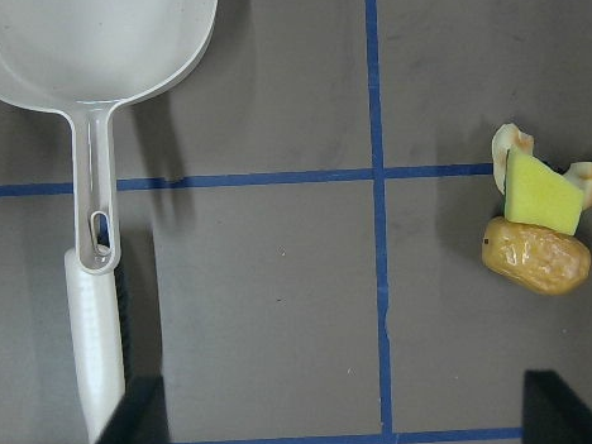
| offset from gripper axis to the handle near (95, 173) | left 17 centimeters, up 3 centimeters |
